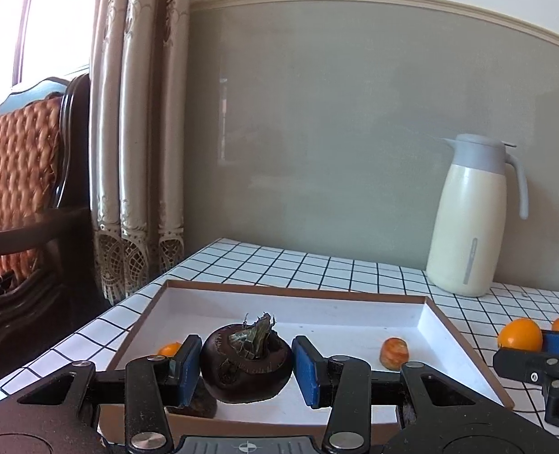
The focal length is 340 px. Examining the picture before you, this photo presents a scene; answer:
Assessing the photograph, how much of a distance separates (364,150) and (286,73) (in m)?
0.226

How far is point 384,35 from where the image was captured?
1.933ft

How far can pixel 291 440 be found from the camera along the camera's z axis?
0.190 feet

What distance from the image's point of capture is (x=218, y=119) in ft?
2.336

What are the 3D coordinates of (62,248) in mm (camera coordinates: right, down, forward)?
(-484, 38, 643)

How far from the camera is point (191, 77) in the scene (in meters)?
0.706

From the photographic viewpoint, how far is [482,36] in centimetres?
53.0

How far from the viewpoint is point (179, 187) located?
702mm

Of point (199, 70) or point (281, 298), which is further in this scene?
point (199, 70)

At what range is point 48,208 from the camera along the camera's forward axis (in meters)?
0.655

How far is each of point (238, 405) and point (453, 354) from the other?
235 millimetres

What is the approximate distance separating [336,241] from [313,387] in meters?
0.611

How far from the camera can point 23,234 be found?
507 millimetres

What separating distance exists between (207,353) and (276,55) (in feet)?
2.216

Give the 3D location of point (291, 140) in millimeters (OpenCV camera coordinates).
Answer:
(27, -179, 683)

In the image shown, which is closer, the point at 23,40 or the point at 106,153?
the point at 106,153

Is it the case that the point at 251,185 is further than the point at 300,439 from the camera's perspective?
Yes

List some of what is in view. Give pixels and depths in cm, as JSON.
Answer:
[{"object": "dark round fruit", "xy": [246, 368], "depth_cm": 11.8}]
